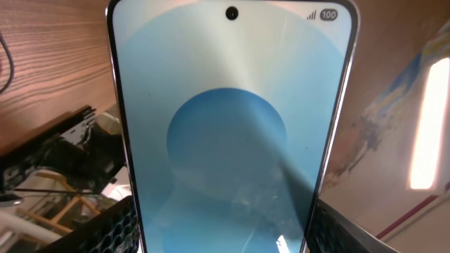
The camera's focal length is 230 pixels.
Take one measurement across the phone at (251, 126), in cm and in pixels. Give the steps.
Physical size ≈ 6.9 cm
Opposite edges: (122, 126), (335, 126)
Apparent size = 335 - 122 = 213 px
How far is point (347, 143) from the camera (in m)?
2.52
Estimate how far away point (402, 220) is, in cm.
200.4
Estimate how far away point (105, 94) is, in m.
0.63
